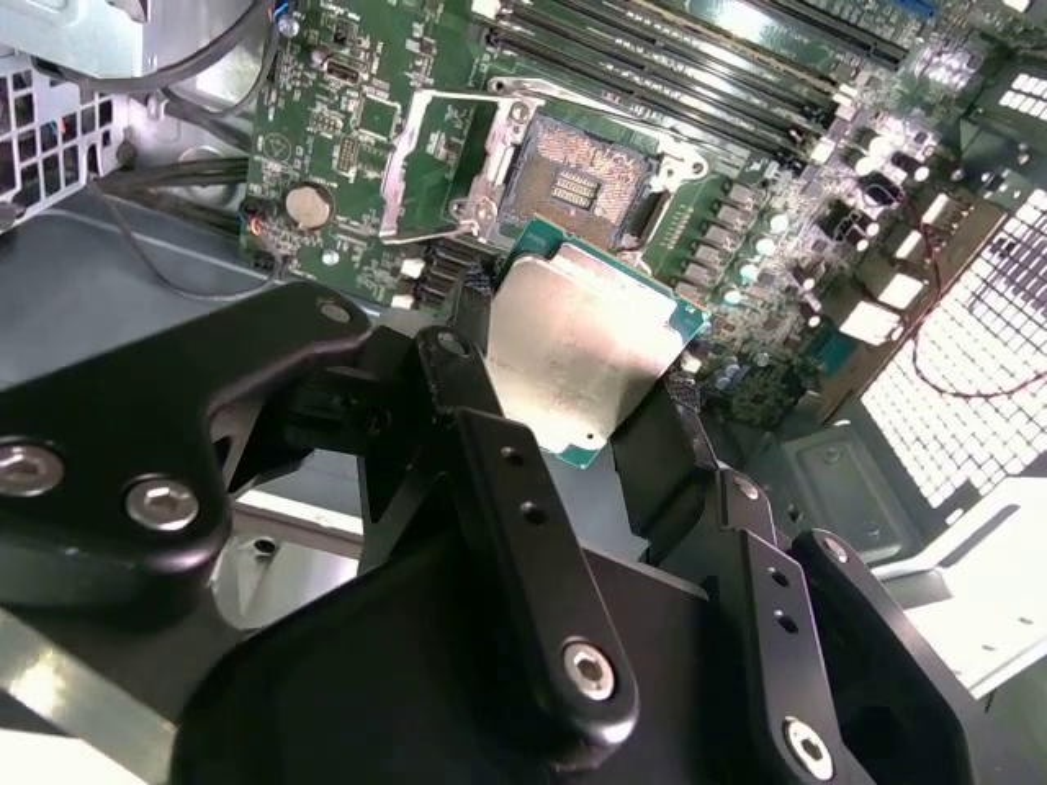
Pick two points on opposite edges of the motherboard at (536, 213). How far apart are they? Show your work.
Actual size ≈ 31.8 cm
Edges: (254, 213), (967, 213)
Apparent size = 967 - 254 = 713 px
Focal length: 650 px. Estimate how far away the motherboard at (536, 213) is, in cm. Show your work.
Distance from the camera = focal length × actual size / apparent size = 650 × 31.8 / 713 = 29.0 cm
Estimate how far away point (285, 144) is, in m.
0.289
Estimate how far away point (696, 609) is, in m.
0.088
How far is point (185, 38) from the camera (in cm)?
27.6
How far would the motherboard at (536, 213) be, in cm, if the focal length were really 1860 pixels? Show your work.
Distance from the camera = focal length × actual size / apparent size = 1860 × 31.8 / 713 = 83.0 cm
